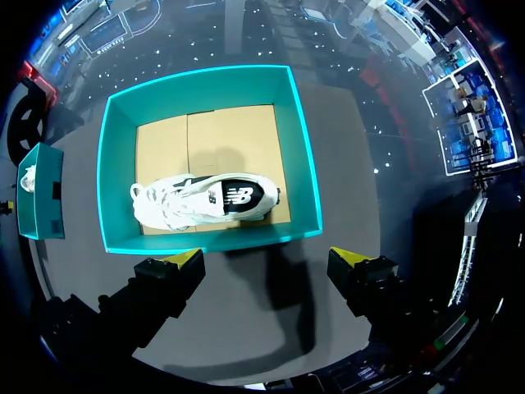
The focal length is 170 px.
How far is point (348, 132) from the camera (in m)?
0.440
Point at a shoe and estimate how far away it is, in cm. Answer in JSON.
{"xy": [181, 201], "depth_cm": 26.5}
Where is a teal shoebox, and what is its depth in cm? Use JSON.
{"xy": [208, 89], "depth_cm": 29.4}
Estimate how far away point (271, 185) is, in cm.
27.0
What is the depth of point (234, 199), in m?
0.315
